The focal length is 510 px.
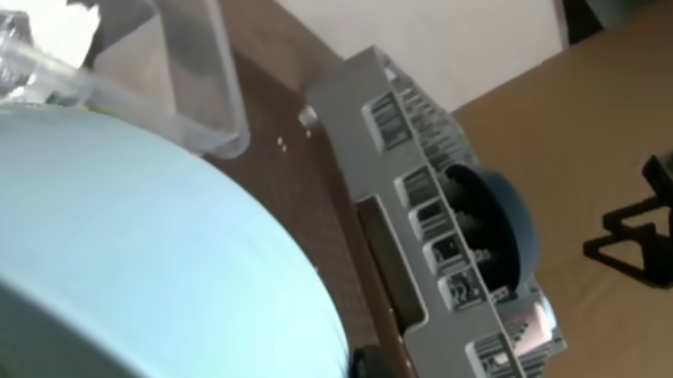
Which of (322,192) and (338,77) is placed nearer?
(322,192)

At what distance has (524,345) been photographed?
28.10 inches

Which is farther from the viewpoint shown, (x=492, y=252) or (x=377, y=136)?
(x=492, y=252)

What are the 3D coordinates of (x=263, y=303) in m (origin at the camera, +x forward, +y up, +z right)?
(0.075, -0.017, -0.011)

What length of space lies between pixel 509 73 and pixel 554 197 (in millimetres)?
289

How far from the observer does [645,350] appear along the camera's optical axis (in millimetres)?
934

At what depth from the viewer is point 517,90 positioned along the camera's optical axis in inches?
45.15

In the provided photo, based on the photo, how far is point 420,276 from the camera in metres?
0.54

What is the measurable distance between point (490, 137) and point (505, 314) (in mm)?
523

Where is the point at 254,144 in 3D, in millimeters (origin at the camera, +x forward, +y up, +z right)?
(448, 39, -71)

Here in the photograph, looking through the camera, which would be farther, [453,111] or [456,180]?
[453,111]

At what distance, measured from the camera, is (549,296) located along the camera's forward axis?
103.1cm

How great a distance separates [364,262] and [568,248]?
66.3 centimetres

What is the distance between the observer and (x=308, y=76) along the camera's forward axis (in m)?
0.67

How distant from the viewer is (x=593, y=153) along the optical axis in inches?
40.98

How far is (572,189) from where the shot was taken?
104.6cm

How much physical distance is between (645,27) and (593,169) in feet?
1.04

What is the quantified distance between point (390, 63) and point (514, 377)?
1.300ft

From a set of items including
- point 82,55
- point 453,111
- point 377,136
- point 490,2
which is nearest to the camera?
point 82,55

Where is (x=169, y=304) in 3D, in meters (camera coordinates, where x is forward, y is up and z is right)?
(0.064, -0.014, -0.021)

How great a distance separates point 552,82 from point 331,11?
1.973ft

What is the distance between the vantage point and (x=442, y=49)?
0.94 metres

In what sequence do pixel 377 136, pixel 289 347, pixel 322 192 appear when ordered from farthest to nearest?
pixel 377 136 → pixel 322 192 → pixel 289 347
